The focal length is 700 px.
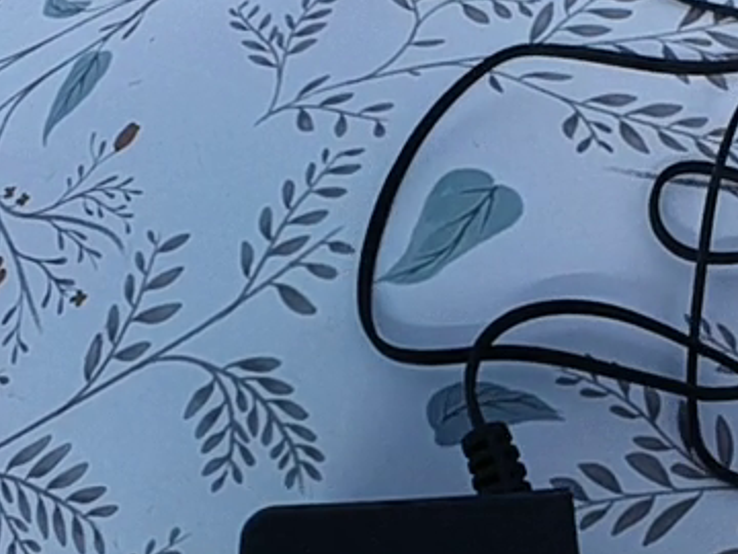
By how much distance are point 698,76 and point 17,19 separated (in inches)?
8.24

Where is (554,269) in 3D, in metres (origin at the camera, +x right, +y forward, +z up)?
(0.035, 0.130, 0.002)

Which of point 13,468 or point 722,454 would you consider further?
point 13,468

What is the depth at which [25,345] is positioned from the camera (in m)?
0.149

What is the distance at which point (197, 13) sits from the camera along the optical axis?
0.186 metres

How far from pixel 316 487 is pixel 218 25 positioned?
0.126m

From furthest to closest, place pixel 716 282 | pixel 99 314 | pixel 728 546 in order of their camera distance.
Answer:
pixel 99 314 → pixel 716 282 → pixel 728 546

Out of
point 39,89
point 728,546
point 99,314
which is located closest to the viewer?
point 728,546

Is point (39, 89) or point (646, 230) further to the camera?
point (39, 89)

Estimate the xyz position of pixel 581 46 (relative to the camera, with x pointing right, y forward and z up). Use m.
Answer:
(0.049, 0.153, 0.055)

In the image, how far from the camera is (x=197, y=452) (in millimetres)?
129

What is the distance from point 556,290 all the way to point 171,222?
8.5 cm

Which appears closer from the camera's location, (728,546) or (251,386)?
(728,546)

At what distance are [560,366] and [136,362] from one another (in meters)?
0.085

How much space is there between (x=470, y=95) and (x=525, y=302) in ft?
0.170

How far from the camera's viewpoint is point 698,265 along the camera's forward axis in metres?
0.124

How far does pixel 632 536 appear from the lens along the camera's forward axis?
0.349ft

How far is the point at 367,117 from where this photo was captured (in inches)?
6.11

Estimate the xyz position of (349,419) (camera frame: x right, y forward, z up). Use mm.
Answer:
(-4, 126, -26)

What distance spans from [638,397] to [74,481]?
0.112 m

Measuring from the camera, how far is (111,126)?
17.3 cm

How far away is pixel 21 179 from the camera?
0.567ft

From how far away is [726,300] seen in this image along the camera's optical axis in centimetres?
12.1
